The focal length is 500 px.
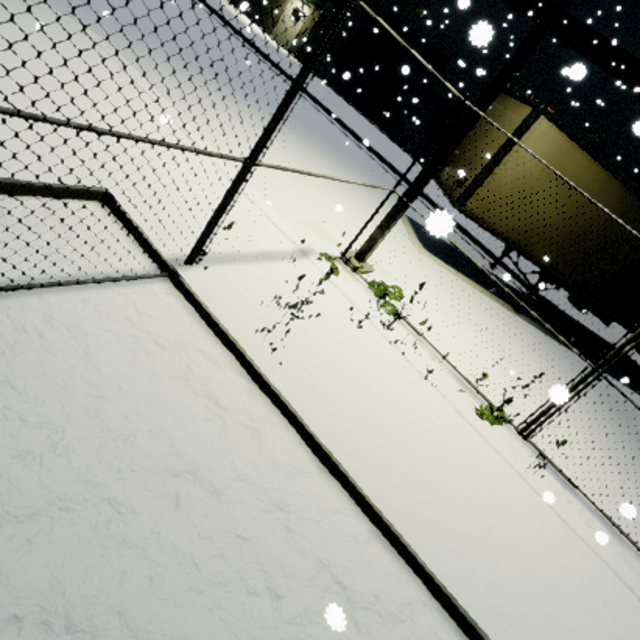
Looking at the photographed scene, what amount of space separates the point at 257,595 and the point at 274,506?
0.65 meters

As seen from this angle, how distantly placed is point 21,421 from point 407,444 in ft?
11.1

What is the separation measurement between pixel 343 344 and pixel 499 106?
918cm

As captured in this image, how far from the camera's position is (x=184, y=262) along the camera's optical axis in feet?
16.3

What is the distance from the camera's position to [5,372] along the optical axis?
3221 millimetres

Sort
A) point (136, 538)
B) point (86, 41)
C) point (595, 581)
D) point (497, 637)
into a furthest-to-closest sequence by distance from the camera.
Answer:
point (86, 41)
point (595, 581)
point (497, 637)
point (136, 538)

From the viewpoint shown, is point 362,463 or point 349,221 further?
point 349,221

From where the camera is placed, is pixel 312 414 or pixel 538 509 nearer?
pixel 312 414

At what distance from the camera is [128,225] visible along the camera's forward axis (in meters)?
5.15

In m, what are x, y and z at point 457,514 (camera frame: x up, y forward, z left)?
(-1.78, 4.66, -1.27)

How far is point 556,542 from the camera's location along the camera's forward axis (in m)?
5.35

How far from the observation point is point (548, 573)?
4.86m

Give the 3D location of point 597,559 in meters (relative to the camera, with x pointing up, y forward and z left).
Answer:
(-2.64, 5.60, -3.08)

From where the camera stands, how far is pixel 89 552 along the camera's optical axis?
275 centimetres

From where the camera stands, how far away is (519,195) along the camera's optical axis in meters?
11.4

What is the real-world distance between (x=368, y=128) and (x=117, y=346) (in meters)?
20.4

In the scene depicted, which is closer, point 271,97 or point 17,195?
point 17,195

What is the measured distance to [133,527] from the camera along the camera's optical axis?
118 inches

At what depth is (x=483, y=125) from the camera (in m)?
12.1

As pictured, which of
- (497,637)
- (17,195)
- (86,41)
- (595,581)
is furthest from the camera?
(86,41)

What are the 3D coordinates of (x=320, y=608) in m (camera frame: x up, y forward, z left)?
(-1.85, 3.33, -0.01)

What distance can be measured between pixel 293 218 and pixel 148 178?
124 inches

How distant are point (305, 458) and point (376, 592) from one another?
111cm
